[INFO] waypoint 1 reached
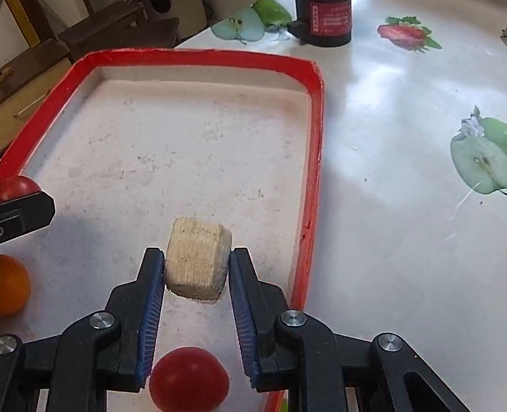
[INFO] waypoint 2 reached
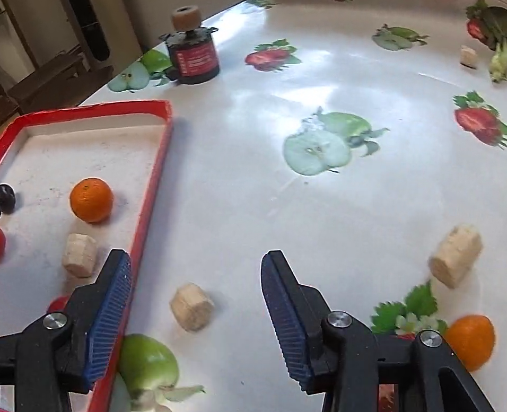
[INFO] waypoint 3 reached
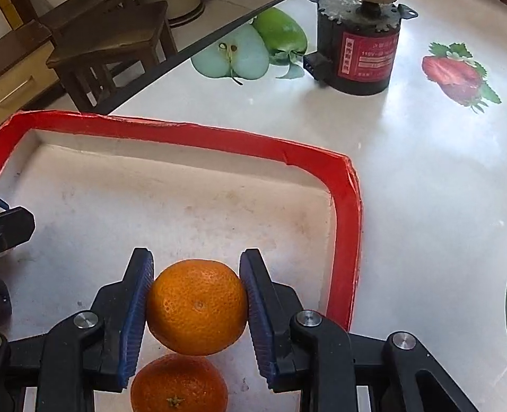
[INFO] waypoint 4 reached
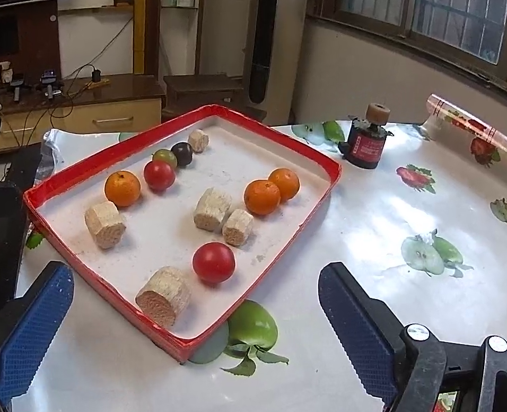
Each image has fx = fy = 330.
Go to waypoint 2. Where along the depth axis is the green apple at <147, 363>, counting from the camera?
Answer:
18.1 cm.
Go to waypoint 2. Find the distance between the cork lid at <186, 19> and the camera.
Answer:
31.3 cm.
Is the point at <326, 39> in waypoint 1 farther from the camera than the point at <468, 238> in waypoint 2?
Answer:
Yes.
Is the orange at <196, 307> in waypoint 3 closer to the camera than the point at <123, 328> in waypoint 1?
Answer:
No.
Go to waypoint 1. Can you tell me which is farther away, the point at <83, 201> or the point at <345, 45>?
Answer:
The point at <345, 45>.
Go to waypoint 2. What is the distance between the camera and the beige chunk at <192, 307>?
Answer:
17.9 cm.
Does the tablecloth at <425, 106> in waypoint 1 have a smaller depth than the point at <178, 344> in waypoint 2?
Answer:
No.
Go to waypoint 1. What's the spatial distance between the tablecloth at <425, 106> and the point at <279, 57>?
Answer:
12.6 cm.
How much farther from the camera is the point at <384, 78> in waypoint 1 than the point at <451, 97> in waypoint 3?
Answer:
5.1 cm.
